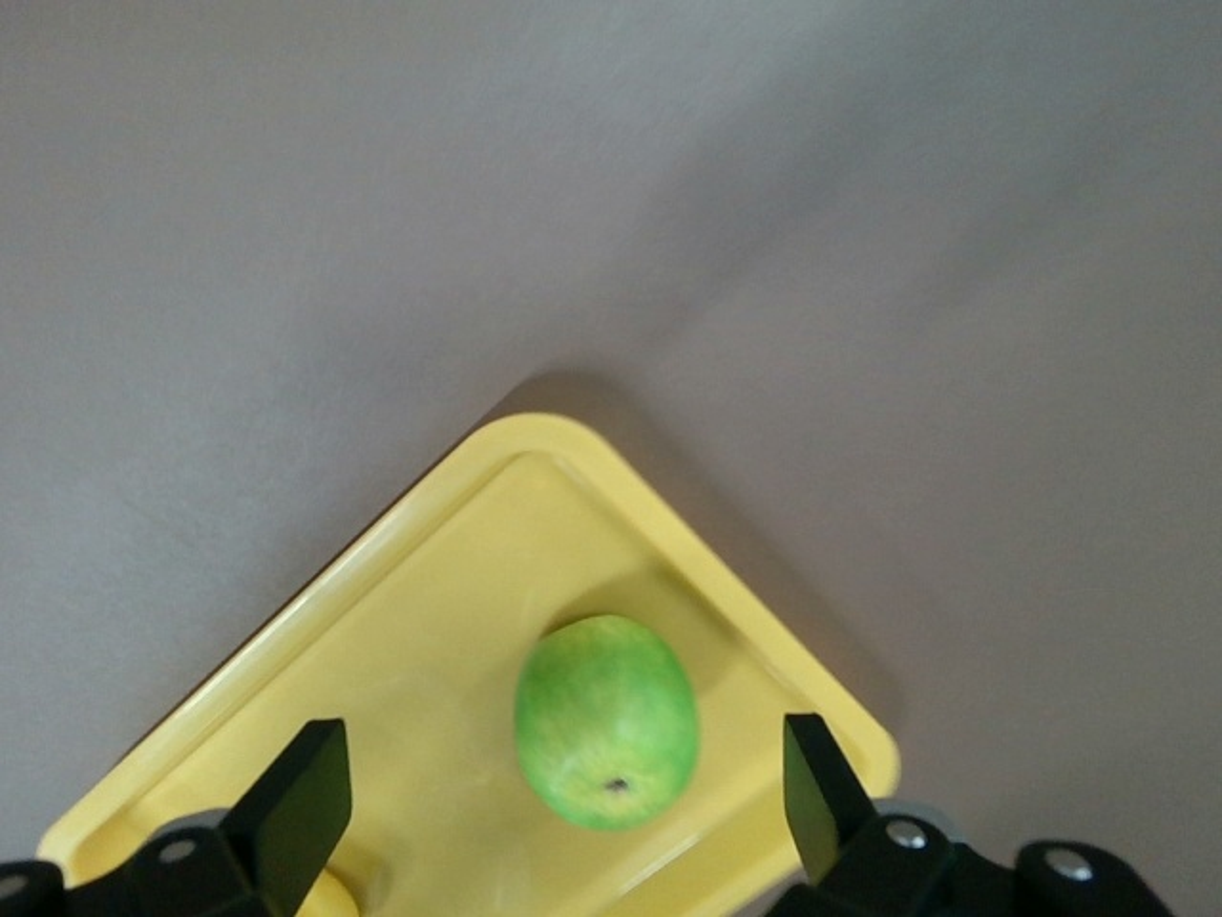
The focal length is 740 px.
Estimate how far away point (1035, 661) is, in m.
0.371
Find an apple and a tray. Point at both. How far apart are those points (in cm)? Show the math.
Apple: pixel (604, 705), depth: about 28.4 cm
Tray: pixel (531, 530), depth: about 32.3 cm
Offset across the image: about 7.2 cm
Depth offset = 32.3 - 28.4 = 3.9 cm
Straight-line distance = sqrt(offset across the image^2 + depth offset^2) = sqrt(7.2^2 + 3.9^2) = 8.2 cm
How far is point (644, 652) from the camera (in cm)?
30.3
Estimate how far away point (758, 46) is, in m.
0.265
